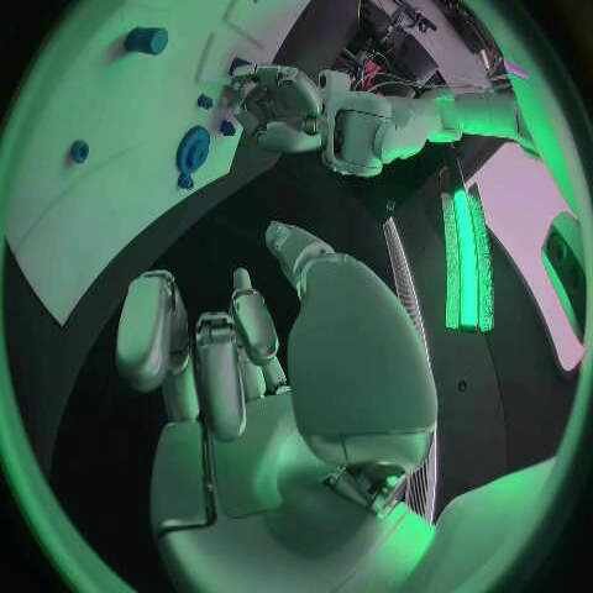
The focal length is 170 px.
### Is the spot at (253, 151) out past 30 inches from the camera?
no

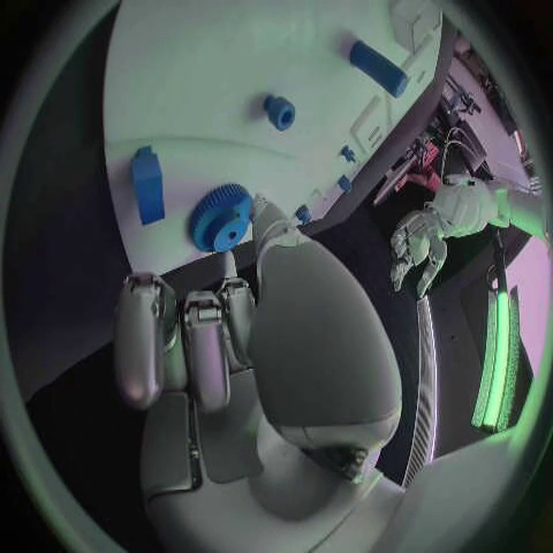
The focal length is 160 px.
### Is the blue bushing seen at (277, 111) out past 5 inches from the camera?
no

